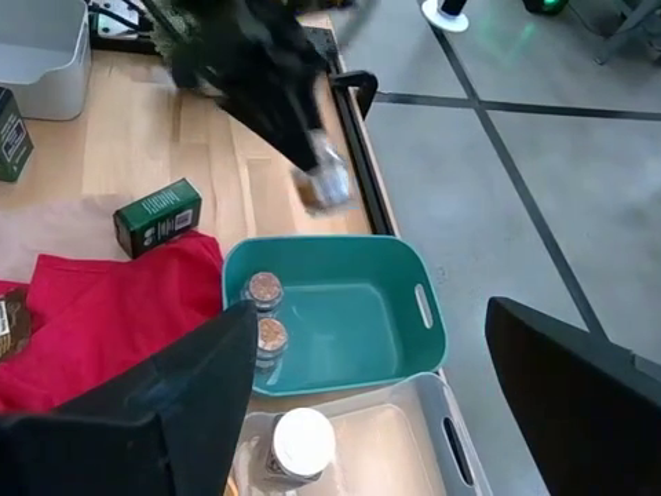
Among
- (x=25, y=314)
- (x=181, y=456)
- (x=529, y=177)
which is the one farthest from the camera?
(x=529, y=177)

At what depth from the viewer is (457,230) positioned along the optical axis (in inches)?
81.56

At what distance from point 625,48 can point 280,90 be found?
448.6 centimetres

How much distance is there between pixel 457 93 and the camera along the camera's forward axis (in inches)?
106.86

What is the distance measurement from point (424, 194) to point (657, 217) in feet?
4.925

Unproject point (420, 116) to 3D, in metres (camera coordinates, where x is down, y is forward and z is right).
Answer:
(-0.726, 2.472, 0.495)

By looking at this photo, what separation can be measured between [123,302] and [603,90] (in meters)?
3.757

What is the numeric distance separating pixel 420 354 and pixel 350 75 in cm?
45.7

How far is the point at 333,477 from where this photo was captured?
16.36 inches

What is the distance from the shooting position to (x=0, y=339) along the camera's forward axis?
1.217ft

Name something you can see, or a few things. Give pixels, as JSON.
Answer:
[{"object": "clear bin", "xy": [416, 434]}]

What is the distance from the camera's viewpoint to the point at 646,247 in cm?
239.2

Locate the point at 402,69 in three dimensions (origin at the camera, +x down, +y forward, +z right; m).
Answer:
(-1.078, 2.704, 0.435)

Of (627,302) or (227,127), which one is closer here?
(227,127)

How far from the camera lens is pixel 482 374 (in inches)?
66.38

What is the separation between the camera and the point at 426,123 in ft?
8.046

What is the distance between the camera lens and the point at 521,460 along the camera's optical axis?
5.033 ft

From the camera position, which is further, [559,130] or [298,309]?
[559,130]
